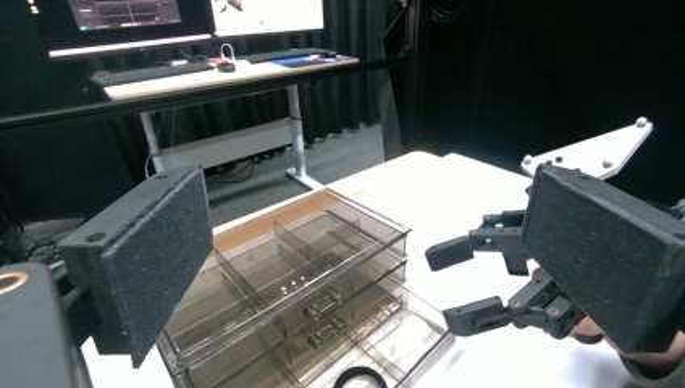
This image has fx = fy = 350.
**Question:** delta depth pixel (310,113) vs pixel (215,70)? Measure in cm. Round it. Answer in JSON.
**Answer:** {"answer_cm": 128}

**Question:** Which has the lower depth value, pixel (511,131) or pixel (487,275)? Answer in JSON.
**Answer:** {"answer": "pixel (487,275)"}

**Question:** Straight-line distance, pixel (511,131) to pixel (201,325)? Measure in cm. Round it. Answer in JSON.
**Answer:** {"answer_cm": 118}

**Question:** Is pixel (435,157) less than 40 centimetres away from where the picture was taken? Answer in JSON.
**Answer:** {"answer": false}

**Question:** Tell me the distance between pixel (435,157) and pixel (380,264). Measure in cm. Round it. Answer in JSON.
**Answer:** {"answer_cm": 54}

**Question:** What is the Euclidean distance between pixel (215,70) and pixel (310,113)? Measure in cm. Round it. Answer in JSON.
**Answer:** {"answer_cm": 131}

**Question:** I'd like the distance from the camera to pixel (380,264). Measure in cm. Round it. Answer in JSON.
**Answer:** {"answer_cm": 34}

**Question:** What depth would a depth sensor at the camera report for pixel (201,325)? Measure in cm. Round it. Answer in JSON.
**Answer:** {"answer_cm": 28}

